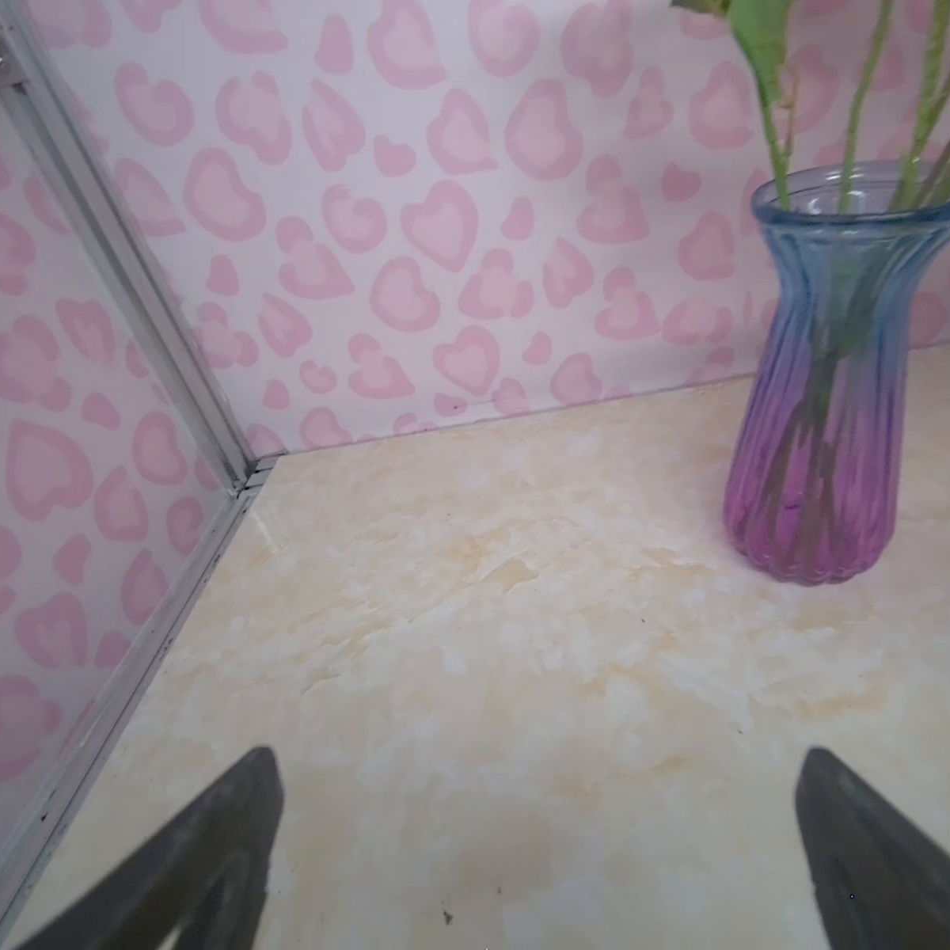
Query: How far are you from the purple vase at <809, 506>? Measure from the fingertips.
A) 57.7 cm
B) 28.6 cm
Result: B
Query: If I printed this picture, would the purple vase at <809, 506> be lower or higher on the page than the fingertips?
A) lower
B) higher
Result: B
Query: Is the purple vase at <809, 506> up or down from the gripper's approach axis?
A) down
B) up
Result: A
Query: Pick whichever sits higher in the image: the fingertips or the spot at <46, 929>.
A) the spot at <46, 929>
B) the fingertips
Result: B
